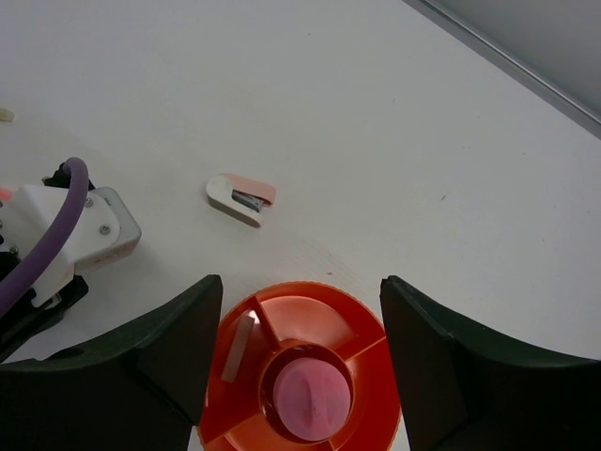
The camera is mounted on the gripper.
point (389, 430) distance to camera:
0.262 m
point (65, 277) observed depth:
0.199 m
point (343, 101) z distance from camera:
0.444 m
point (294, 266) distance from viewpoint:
0.378 m
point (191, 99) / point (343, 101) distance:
0.176 m
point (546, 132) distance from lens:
0.482 m
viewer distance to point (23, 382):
0.045 m
